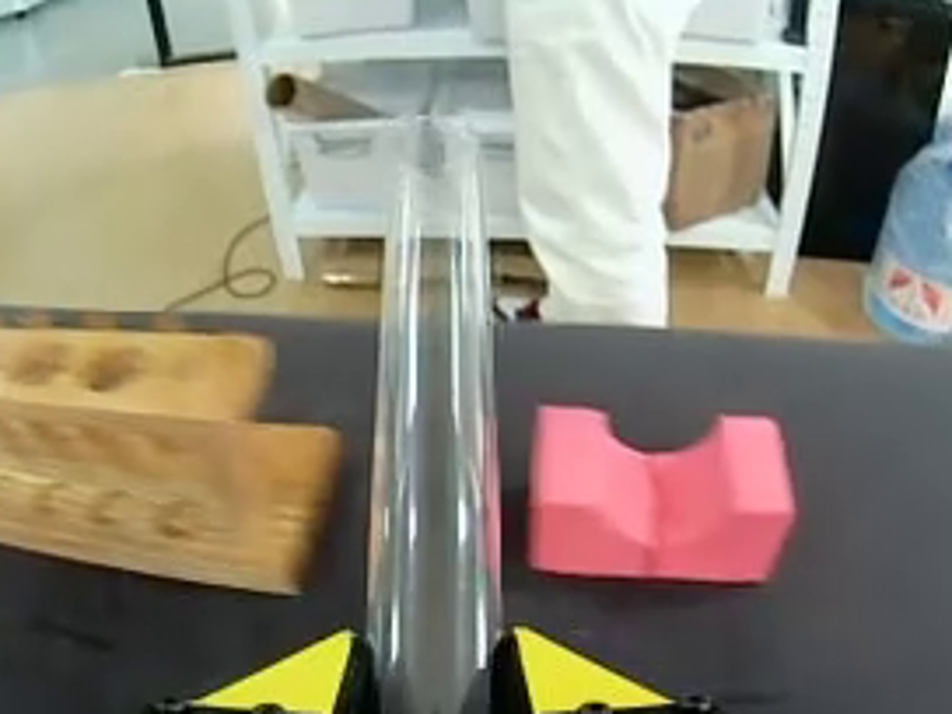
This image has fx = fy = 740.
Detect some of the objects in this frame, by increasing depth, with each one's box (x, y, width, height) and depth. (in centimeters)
- pink foam block: [532, 410, 262, 174]; 21.9 cm
- white metal shelf: [256, 18, 552, 56]; 130.3 cm
- cardboard box: [665, 70, 112, 161]; 138.6 cm
- white storage bin: [290, 122, 109, 88]; 152.6 cm
- white metal shelf: [290, 192, 490, 64]; 152.9 cm

